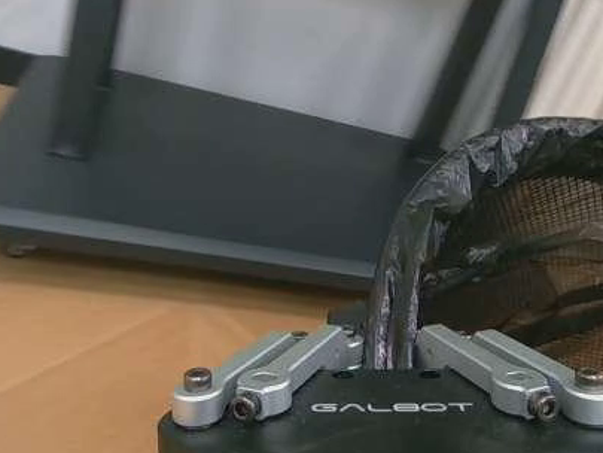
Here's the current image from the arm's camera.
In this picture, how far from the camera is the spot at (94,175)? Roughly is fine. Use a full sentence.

In this image, the depth of the spot at (94,175) is roughly 0.65 m.

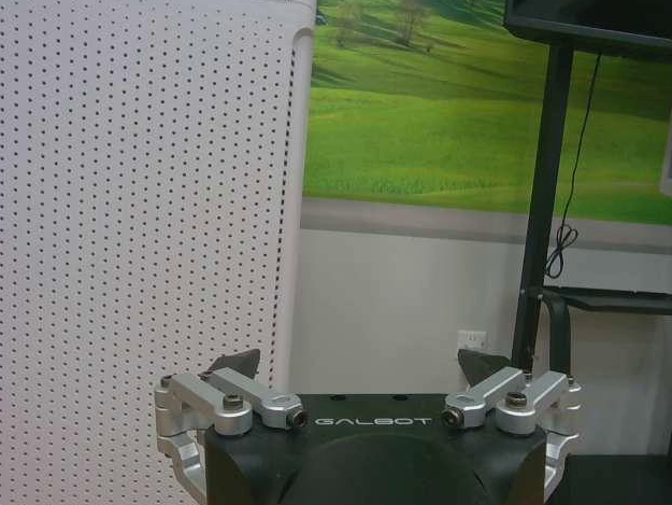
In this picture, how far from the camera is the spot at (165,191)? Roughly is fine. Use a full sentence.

In this image, the depth of the spot at (165,191) is roughly 0.59 m.

